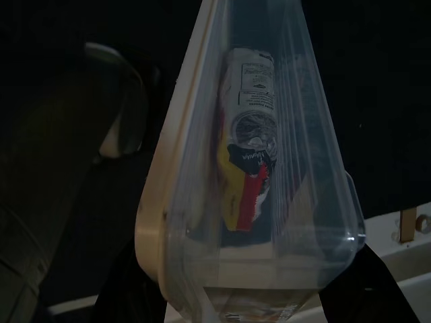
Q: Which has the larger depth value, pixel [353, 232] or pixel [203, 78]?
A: Pixel [203, 78]
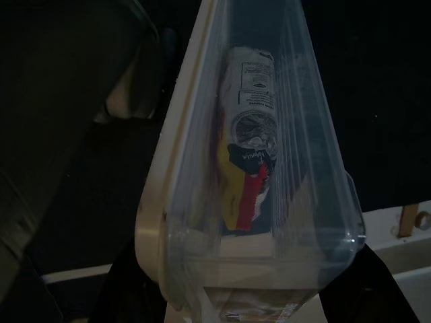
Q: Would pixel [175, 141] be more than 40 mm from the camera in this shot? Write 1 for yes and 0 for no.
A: 1
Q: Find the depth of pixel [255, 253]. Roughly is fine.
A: 77 mm
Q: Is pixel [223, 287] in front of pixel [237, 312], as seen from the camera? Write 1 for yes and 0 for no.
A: 1
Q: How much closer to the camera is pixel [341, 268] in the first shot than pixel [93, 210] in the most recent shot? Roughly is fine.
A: 587 mm
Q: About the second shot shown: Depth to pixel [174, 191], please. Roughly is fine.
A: 72 mm
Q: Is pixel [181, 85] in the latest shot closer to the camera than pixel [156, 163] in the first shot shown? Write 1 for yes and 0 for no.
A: 0
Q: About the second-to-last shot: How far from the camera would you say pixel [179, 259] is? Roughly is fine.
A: 64 mm
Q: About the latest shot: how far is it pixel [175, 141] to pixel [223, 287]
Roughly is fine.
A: 47 mm
